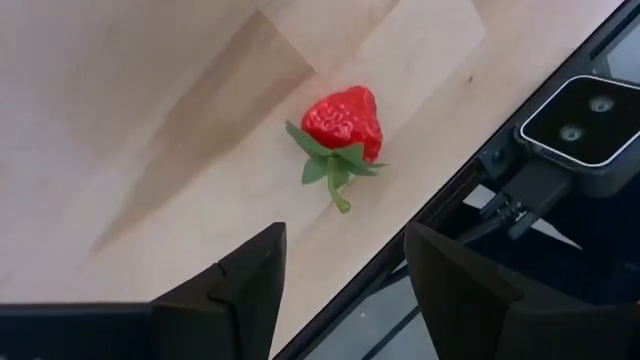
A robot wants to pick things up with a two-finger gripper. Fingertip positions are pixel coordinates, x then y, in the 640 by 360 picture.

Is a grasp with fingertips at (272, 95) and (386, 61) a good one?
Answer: No

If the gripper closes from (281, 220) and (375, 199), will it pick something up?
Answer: No

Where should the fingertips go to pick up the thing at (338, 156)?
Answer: [[271, 143], [393, 117]]

